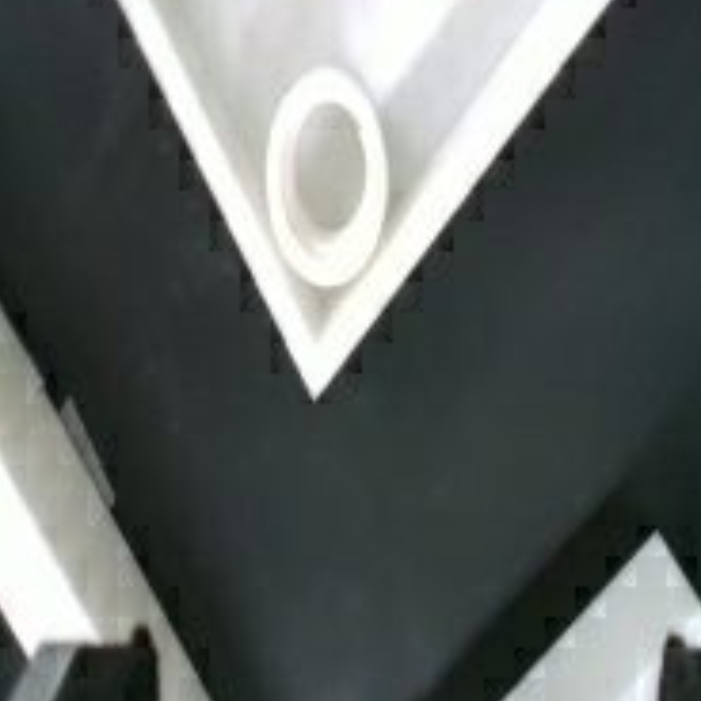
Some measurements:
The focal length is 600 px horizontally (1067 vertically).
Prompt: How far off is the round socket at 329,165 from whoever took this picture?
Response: 7.5 in

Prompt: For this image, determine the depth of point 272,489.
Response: 8.2 in

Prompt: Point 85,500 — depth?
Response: 7.9 in

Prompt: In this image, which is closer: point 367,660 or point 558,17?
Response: Point 558,17

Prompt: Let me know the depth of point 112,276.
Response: 7.7 in

